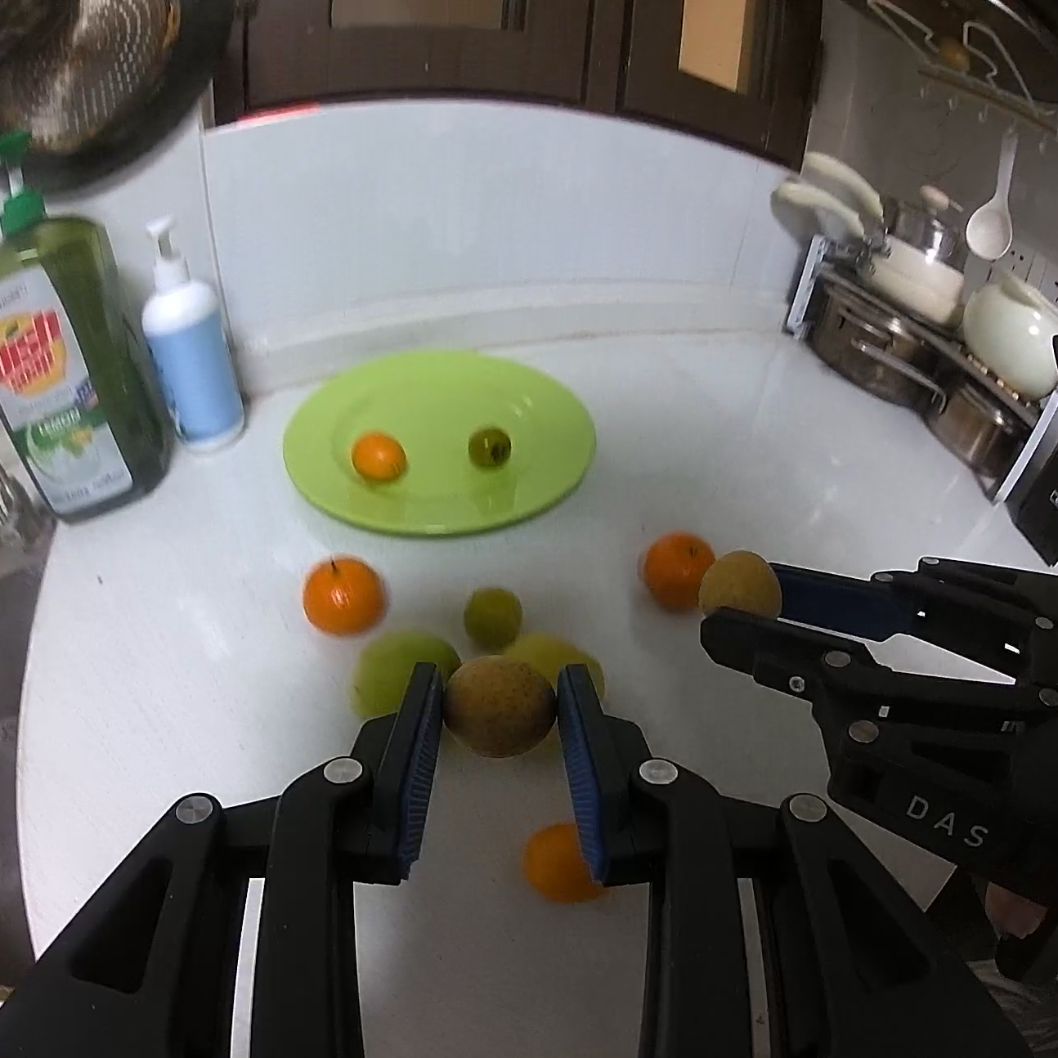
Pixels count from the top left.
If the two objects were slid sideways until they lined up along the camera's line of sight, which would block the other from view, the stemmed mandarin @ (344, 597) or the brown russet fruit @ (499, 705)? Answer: the brown russet fruit
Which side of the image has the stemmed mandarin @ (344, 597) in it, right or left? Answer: left
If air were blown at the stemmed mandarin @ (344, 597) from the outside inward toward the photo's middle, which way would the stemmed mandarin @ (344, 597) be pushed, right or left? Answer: right
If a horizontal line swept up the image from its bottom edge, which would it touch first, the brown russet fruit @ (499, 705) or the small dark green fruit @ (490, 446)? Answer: the brown russet fruit
